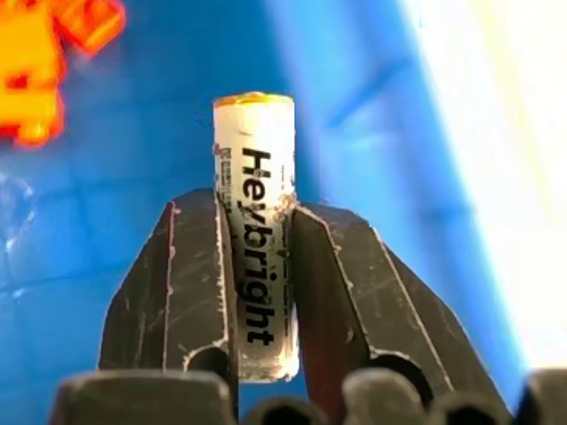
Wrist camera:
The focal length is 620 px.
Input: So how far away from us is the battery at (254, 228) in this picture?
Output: 10.0 centimetres, roughly.
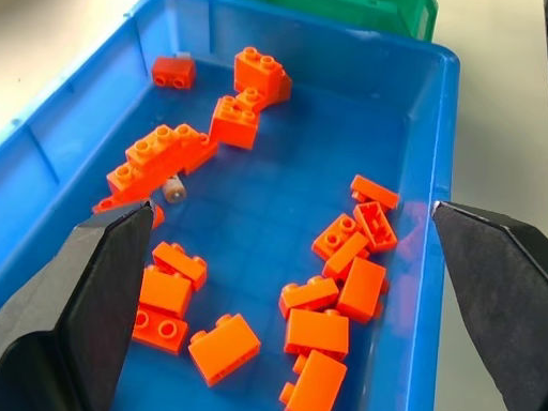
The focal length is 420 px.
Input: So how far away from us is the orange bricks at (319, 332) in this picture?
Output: 20.4 centimetres, roughly.
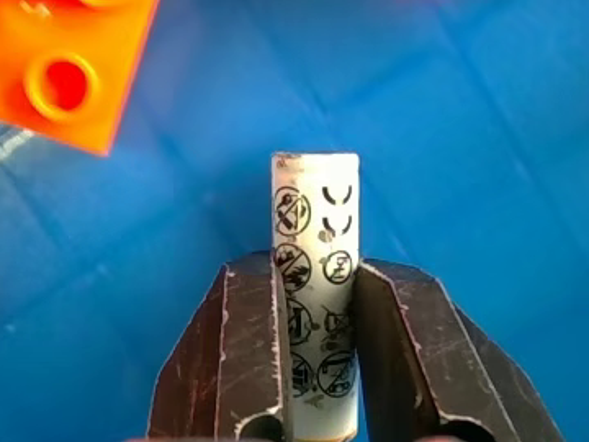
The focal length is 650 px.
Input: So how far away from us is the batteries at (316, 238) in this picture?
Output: 10.1 centimetres, roughly.
